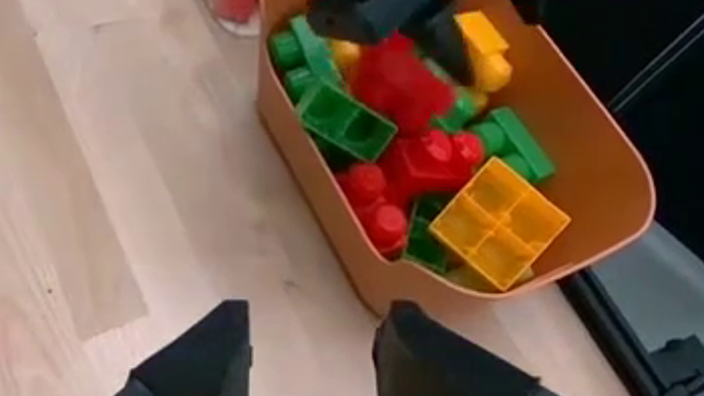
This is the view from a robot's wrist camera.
1. Estimate depth: the spot at 180,155.
[A] 19.1 inches
[B] 38.7 inches
[C] 4.7 inches
[D] 9.5 inches
[A] 19.1 inches
2. What distance is the spot at 453,105 from the camera at?
[A] 12.8 inches
[B] 19.1 inches
[B] 19.1 inches
3. how far away is the spot at 246,292 from the camera in this shot
[A] 33.5 inches
[B] 62.9 inches
[C] 9.5 inches
[D] 17.8 inches
[D] 17.8 inches
4. How far away from the viewer does the spot at 147,125 sit?
[A] 10.9 inches
[B] 34.1 inches
[C] 6.2 inches
[D] 19.3 inches
[D] 19.3 inches
